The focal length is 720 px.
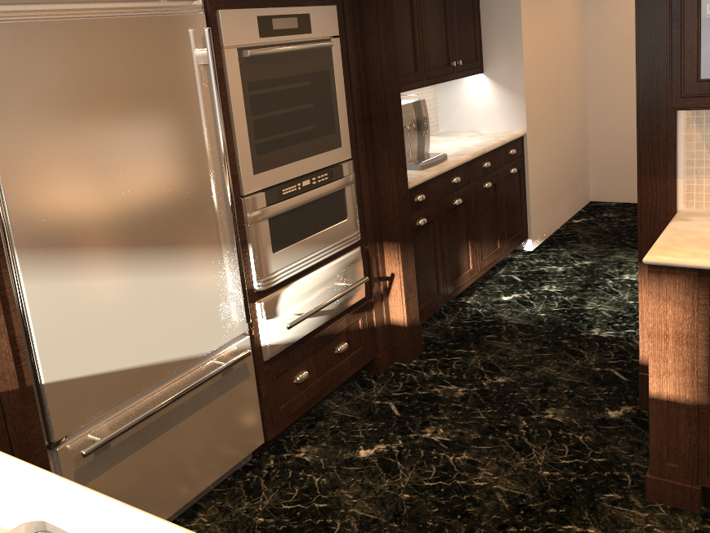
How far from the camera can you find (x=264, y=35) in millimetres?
2784

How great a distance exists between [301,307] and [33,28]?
1.58 metres

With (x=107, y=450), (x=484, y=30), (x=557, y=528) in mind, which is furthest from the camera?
(x=484, y=30)

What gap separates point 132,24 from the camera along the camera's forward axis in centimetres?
227

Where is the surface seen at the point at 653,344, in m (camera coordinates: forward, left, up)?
(2.46, -1.00, -0.26)

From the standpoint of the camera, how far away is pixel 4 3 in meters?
1.94

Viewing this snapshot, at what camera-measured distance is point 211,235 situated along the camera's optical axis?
267 cm

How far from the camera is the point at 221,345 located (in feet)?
9.13

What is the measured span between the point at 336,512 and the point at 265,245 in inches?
40.7

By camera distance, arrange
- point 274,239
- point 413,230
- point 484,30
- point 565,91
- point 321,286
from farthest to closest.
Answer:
point 565,91
point 484,30
point 413,230
point 321,286
point 274,239

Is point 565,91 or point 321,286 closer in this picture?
point 321,286

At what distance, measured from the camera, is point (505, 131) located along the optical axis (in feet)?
17.1

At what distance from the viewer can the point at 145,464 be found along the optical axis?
2531 millimetres

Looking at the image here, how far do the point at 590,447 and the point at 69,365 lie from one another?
2006 mm

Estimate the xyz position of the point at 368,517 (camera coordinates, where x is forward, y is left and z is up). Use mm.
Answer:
(2715, -48, -901)

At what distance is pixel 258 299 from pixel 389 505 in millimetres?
923

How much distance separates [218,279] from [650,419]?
162 cm

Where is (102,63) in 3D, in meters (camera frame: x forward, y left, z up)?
(2.20, 0.79, 0.63)

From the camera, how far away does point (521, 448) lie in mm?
3022

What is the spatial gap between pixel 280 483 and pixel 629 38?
487 centimetres

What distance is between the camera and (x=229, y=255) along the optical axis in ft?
9.07

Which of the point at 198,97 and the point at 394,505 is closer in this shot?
the point at 198,97

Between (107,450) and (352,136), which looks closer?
(107,450)
